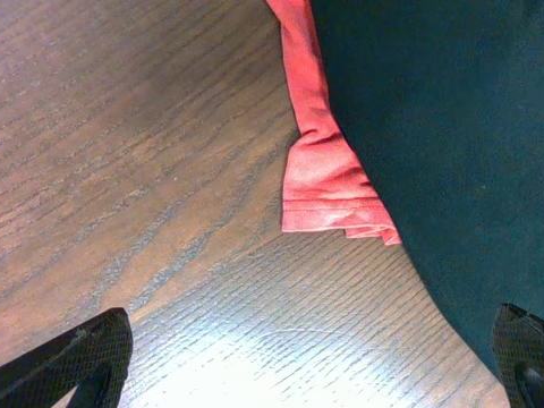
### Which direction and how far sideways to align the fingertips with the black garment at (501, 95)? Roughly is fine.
Roughly 13 centimetres to the right for the black garment at (501, 95).

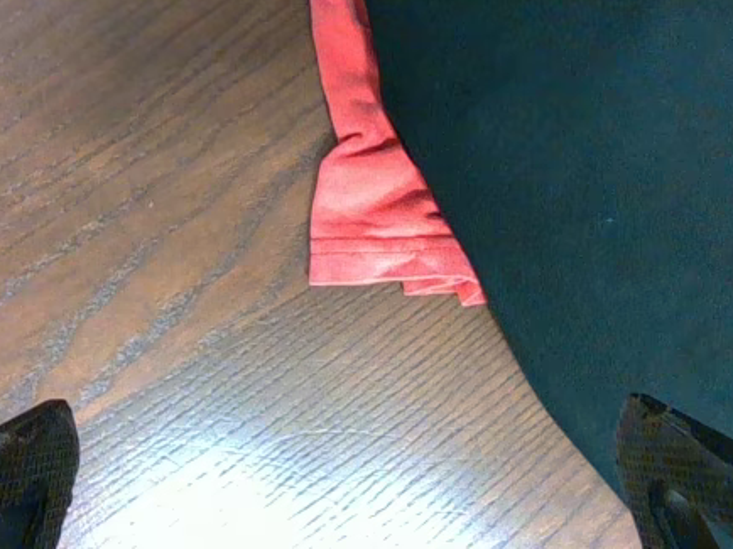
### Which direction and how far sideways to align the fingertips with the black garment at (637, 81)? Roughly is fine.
Roughly 13 centimetres to the right for the black garment at (637, 81).

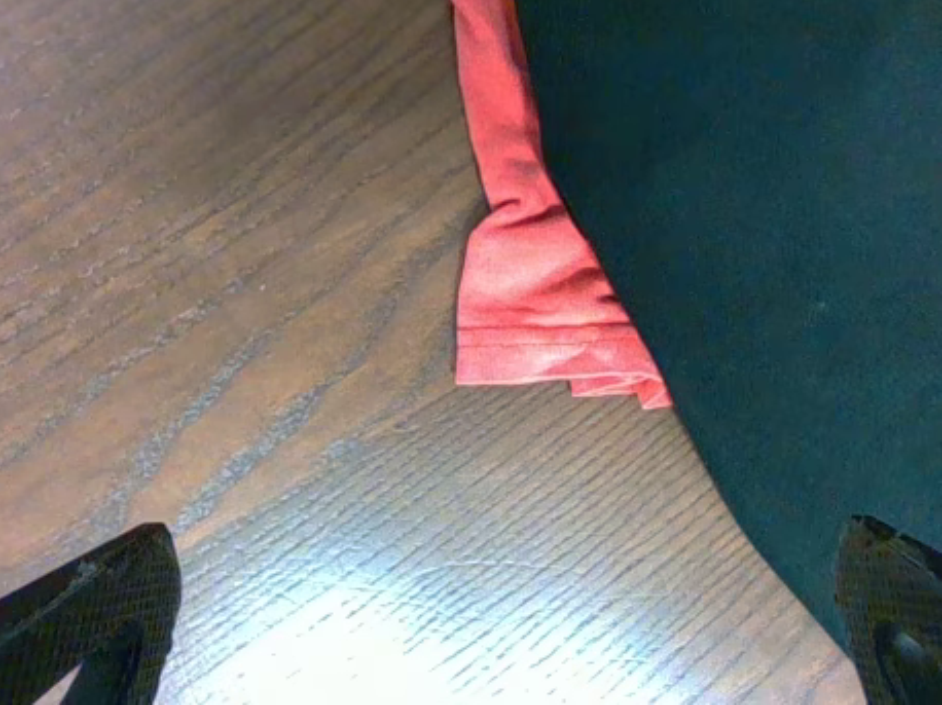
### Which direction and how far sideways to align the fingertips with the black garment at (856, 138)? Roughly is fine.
Roughly 13 centimetres to the right for the black garment at (856, 138).

